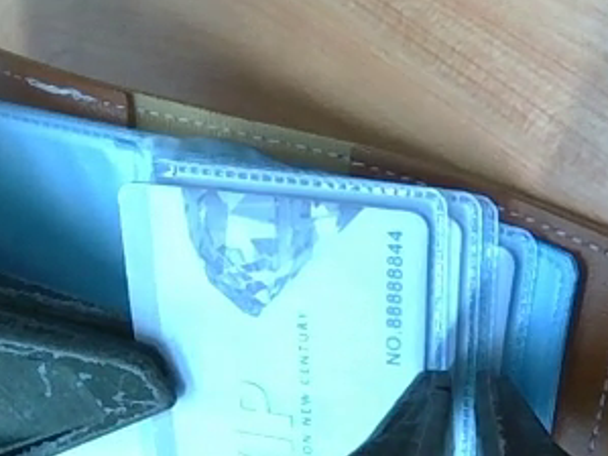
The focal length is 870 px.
Compute the depth of pixel (242, 277) in camera coordinates.
[A] 153 millimetres [B] 430 millimetres [C] 305 millimetres [D] 216 millimetres

[A] 153 millimetres

Checking: how far is pixel (330, 385) from my camera right now?
[A] 49 millimetres [B] 155 millimetres [C] 87 millimetres [D] 27 millimetres

[B] 155 millimetres

Next: depth of pixel (238, 157) minus depth of pixel (543, 233). Report lengths in mm. A rough figure will do.

22 millimetres.

depth from camera for pixel (304, 316)
[A] 307 millimetres [B] 152 millimetres

[B] 152 millimetres

